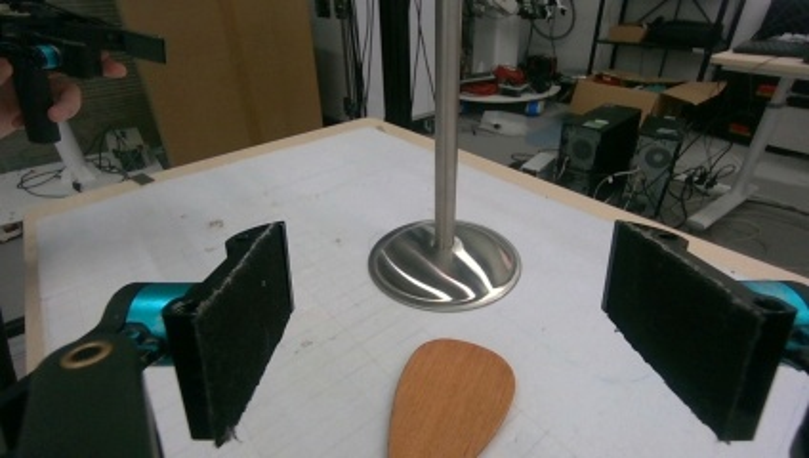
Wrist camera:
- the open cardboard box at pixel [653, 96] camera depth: 2259 mm
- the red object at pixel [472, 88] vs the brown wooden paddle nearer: the brown wooden paddle
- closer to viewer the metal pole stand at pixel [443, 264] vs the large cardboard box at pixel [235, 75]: the metal pole stand
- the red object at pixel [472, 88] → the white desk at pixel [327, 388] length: 3026 mm
